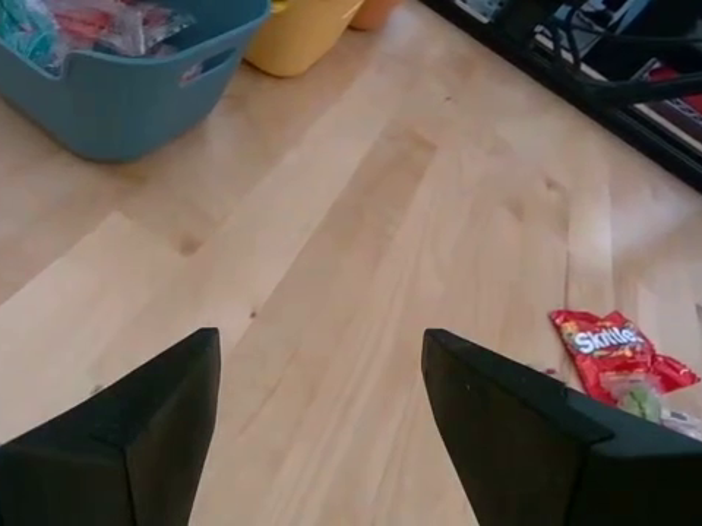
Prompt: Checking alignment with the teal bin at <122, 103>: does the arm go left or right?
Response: Looks like left.

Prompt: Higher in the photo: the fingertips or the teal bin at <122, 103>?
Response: The teal bin at <122, 103> is higher in the photo.

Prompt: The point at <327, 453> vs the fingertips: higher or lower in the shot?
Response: The point at <327, 453> is lower in the shot.

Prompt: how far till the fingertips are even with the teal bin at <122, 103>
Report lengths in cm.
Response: 13.9 centimeters forward.

